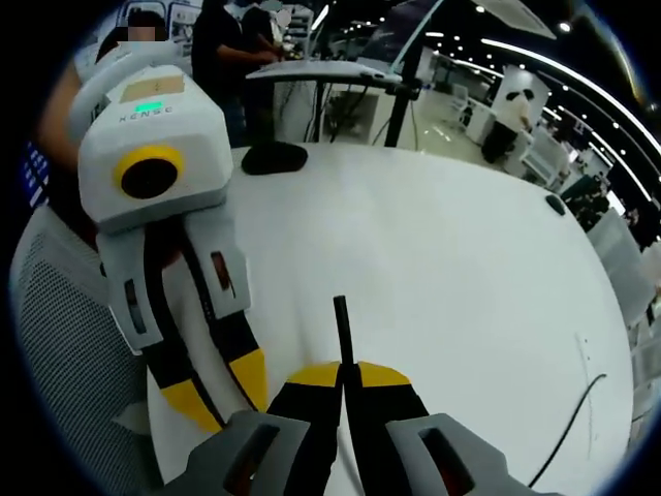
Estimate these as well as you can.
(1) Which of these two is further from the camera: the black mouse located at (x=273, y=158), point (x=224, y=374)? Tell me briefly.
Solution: It would be the black mouse located at (x=273, y=158).
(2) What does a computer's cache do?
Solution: It keeps frequently used data close at hand so that it can be accessed faster.
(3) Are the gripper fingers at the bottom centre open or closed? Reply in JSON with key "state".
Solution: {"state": "closed"}
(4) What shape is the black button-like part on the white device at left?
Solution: It is round.
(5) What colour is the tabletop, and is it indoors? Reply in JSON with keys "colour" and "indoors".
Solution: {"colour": "white", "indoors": true}
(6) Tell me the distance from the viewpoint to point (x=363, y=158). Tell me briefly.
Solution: Its depth is about 350 millimeters.
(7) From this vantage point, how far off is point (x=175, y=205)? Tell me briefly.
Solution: Somewhere near 73 millimeters.
